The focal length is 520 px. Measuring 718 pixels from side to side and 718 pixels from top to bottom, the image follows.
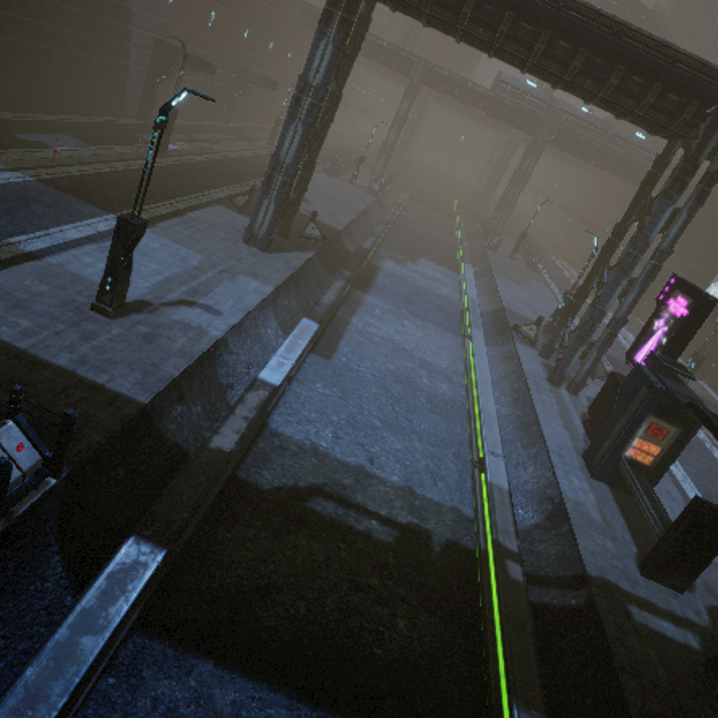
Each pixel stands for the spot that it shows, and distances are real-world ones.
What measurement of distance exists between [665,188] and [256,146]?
101 feet

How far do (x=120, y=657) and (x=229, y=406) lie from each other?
20.1ft

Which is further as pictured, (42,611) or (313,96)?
(313,96)

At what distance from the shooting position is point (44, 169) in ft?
61.9

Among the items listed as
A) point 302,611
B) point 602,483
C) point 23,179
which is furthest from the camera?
point 23,179

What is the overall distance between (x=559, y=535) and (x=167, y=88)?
113 ft

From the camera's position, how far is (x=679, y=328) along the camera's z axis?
1511cm

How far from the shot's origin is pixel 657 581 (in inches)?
489

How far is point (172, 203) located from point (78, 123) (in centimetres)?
919

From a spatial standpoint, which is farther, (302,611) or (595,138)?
(595,138)

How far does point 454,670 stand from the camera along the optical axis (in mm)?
9876

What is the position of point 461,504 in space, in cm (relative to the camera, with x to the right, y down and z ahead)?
(270, 368, 1387)

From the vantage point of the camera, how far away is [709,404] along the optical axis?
28086 millimetres

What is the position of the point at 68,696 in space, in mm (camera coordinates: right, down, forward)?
(-3336, 3844, 6787)

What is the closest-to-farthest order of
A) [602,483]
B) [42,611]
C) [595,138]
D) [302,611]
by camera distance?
[42,611] → [302,611] → [602,483] → [595,138]

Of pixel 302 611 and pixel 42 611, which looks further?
pixel 302 611

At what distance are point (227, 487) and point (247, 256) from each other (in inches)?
412

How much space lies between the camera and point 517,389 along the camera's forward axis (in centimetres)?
2005

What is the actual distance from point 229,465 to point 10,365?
179 inches

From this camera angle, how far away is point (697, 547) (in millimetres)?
11837

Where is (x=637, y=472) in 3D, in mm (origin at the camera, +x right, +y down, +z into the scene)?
(8151, 3210, 15096)

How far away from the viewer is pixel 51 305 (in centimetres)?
1223

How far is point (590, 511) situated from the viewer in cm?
1394
